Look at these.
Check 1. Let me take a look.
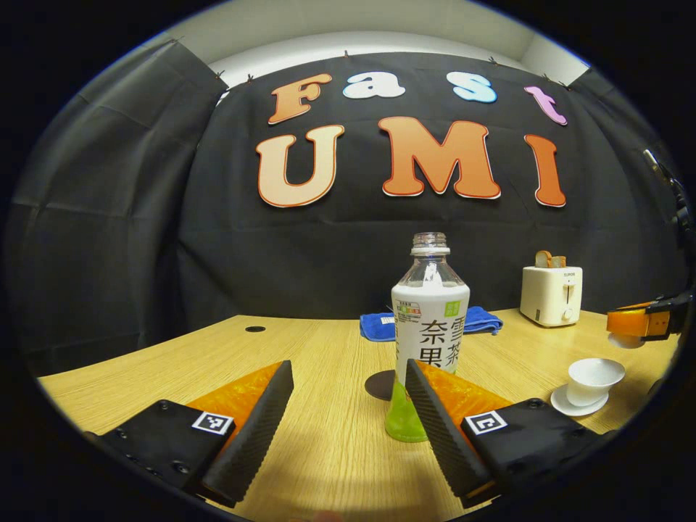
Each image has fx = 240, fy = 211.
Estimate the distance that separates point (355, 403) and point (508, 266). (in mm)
630
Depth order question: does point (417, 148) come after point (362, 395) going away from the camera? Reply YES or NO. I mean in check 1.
YES.
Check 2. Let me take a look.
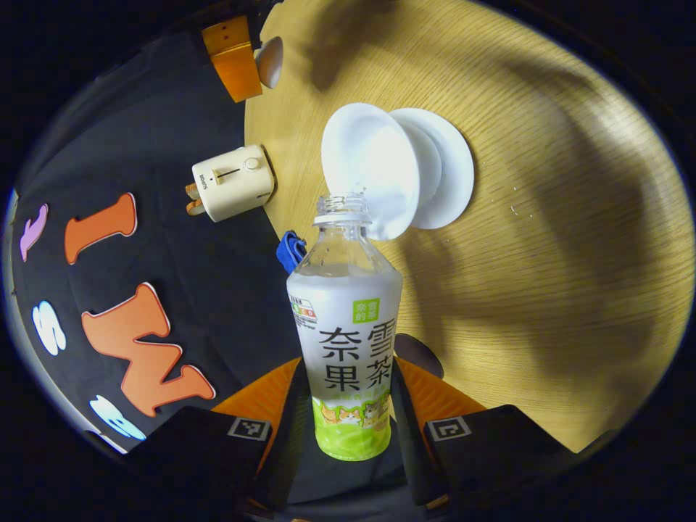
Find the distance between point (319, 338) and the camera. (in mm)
104
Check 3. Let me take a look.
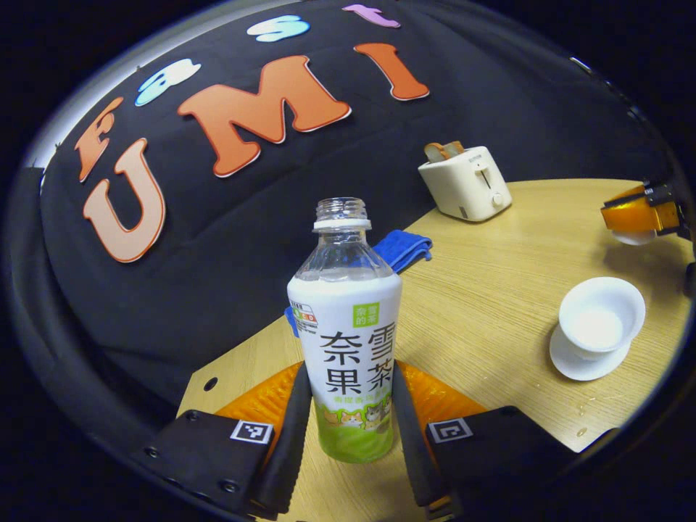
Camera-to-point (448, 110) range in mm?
517
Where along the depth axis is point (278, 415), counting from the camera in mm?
77
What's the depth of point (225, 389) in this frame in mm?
363
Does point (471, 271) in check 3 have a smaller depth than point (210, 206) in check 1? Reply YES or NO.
YES.
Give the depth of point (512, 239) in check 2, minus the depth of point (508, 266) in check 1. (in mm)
-472
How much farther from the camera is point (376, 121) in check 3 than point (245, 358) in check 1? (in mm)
146
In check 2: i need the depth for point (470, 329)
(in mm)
180
